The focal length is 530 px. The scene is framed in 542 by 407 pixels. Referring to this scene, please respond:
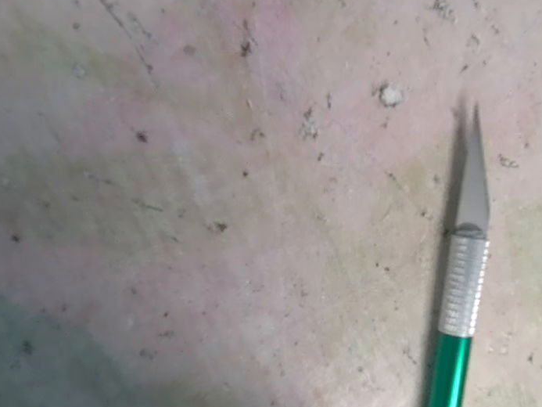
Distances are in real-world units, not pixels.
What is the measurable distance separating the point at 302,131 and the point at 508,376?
0.072 meters

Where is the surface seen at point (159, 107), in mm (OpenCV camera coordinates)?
(-17, -14, 94)

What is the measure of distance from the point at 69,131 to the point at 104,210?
12mm

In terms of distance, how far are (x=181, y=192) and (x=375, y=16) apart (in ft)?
0.153

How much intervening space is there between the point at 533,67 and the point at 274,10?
0.184ft

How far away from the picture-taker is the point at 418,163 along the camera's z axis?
0.105 meters

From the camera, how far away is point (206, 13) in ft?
0.310

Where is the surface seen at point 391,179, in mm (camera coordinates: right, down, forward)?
(24, -4, 104)

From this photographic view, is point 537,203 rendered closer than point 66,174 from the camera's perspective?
No

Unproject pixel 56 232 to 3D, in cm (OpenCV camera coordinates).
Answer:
(-3.3, 0.5, 9.1)

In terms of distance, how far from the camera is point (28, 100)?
0.090 metres

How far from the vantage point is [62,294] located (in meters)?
0.092

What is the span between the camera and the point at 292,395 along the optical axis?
0.102 metres

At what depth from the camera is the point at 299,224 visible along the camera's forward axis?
100 mm

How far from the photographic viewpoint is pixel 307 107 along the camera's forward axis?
0.325 ft

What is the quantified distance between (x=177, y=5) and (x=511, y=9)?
0.065m

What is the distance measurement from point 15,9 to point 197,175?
1.32 inches

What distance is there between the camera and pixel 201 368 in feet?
0.320

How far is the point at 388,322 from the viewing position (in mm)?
105
